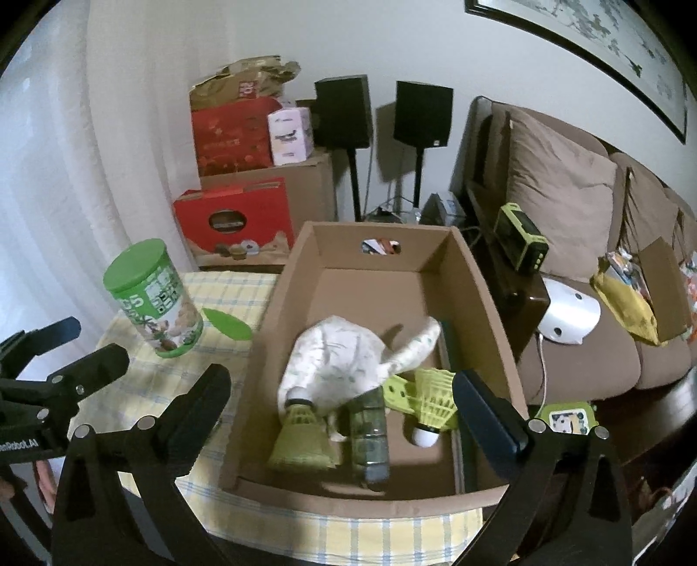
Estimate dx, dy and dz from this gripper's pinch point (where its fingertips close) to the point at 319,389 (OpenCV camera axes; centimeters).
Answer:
(-2.1, 5.2, 9.9)

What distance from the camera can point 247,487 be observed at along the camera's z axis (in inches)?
5.23

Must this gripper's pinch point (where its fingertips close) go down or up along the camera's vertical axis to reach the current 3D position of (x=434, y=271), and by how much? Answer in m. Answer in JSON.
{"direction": "up", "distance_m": 0.067}

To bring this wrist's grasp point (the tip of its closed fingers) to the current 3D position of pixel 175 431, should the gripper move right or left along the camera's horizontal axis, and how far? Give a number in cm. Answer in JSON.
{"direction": "left", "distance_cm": 4.8}

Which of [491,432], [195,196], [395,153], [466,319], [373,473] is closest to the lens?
[491,432]

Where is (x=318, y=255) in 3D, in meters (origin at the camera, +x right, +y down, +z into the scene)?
(-0.033, -0.051, 0.390)

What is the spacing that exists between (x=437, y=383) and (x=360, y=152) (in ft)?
2.887

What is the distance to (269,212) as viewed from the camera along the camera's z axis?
60.7 centimetres

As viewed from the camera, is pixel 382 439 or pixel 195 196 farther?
pixel 195 196

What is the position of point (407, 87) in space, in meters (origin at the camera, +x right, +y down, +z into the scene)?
(0.192, -0.586, 0.595)

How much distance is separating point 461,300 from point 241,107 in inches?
24.58

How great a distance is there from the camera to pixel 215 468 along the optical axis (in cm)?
21.1

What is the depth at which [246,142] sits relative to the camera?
56.2cm

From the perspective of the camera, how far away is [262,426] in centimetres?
19.1

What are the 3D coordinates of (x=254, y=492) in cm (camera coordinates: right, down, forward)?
(-5.6, 13.1, 13.1)

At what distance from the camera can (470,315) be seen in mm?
277

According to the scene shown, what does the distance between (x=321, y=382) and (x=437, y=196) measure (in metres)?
0.879

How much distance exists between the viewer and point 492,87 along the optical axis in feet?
2.043

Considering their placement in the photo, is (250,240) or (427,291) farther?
(250,240)

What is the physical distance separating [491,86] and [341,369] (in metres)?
1.018

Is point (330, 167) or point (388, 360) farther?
point (330, 167)

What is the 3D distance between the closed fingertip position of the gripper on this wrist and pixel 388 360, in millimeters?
90

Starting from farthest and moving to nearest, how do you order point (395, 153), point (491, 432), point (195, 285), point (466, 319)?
point (395, 153) → point (195, 285) → point (466, 319) → point (491, 432)

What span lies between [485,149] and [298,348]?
910 millimetres

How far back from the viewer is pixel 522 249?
0.404 m

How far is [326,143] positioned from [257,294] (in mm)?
504

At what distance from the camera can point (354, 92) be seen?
0.540m
